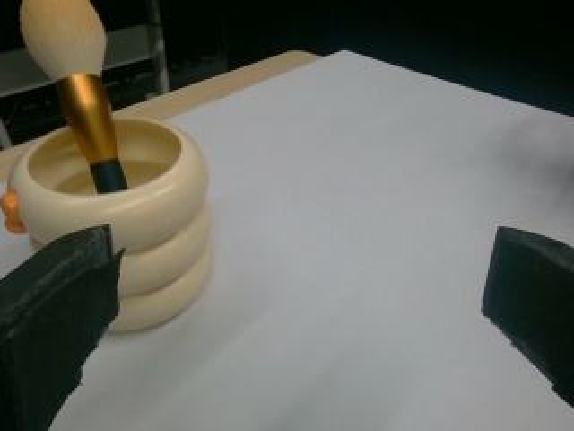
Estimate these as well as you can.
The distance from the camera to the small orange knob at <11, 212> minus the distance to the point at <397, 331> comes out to -3 inches.
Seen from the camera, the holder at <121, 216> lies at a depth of 7 inches.
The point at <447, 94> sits 22 inches from the camera.
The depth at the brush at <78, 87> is 8 inches.
